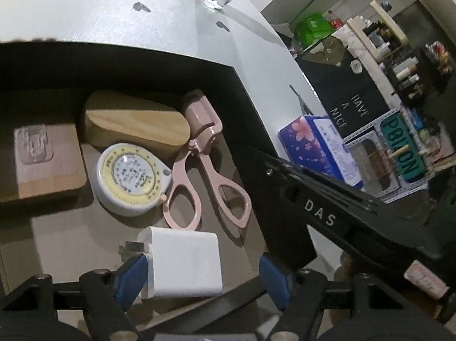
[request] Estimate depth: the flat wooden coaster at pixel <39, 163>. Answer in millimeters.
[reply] Its depth is about 147 millimeters.
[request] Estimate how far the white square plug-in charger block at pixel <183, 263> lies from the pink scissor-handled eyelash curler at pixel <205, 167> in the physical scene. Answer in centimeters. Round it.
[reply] Just about 9 centimeters.
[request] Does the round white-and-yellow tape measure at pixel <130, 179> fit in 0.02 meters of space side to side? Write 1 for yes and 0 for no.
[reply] 0
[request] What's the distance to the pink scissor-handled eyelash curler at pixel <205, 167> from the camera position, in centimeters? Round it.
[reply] Somewhere near 22 centimeters.
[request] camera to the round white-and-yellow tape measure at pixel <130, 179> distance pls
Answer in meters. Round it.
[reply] It's roughly 0.18 meters from the lens.
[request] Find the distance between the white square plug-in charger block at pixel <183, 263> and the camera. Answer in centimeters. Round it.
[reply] The camera is 17 centimeters from the white square plug-in charger block at pixel <183, 263>.
